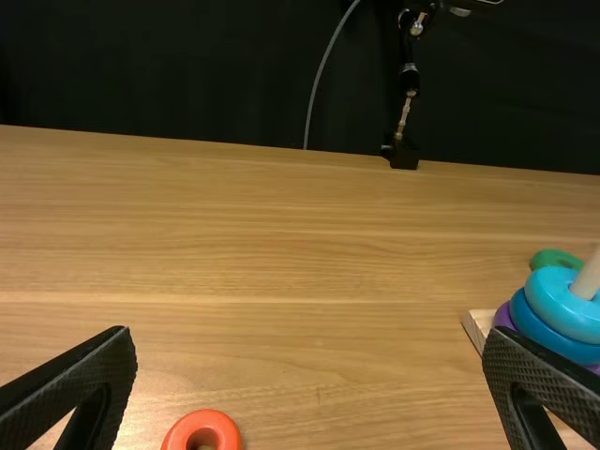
Query: How much farther away does the dark curtain seen at [188, 66] sit than pixel [543, 337]?
1) 34.4 centimeters
2) 71.9 centimeters
Result: 1
Query: does the camera sit more than 10 centimeters from pixel [314, 313]
1) No
2) Yes
Result: 2
Query: Give me the range from the camera to pixel [470, 283].
1) 67.0 centimeters
2) 37.3 centimeters
Result: 2
Query: Need depth of pixel [196, 304] from the camera.
1) 54.6 centimeters
2) 30.0 centimeters
Result: 2
